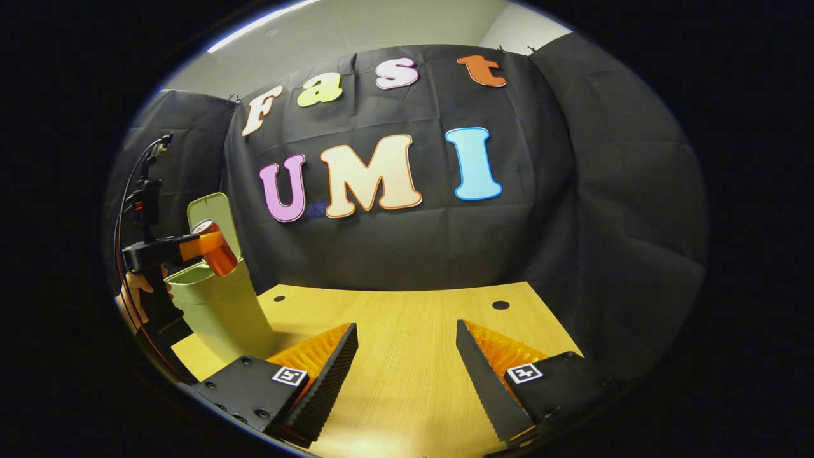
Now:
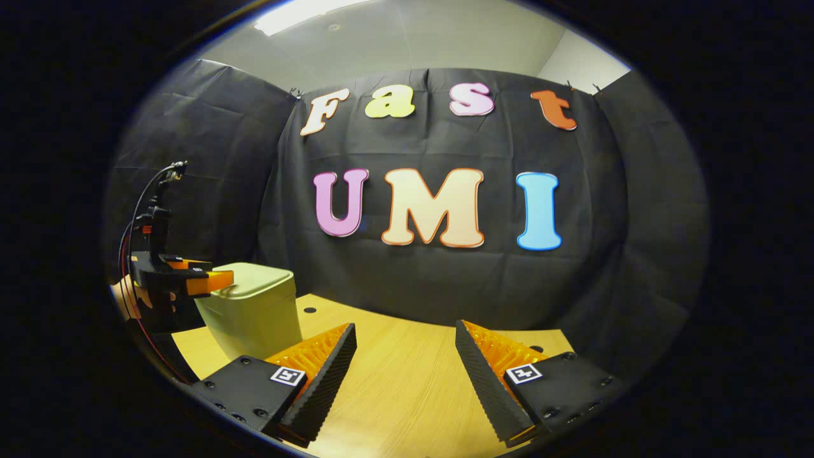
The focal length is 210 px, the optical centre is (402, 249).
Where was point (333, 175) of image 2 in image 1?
[275, 166]
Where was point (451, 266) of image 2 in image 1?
[396, 228]
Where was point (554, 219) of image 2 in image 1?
[490, 169]
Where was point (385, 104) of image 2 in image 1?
[315, 92]
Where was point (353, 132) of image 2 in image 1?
[288, 123]
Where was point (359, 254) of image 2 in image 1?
[311, 235]
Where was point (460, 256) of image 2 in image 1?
[402, 217]
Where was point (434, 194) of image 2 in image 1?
[366, 164]
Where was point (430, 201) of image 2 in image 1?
[364, 170]
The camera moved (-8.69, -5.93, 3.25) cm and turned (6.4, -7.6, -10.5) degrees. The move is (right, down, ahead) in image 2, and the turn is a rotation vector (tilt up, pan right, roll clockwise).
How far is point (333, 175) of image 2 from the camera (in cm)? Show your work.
Match in image 1: (275, 166)
Lens distortion: too large to triangulate
Estimated depth ~ 82.8 cm
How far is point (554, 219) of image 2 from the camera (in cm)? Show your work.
Match in image 1: (490, 169)
Lens distortion: too large to triangulate
Estimated depth ~ 58.5 cm
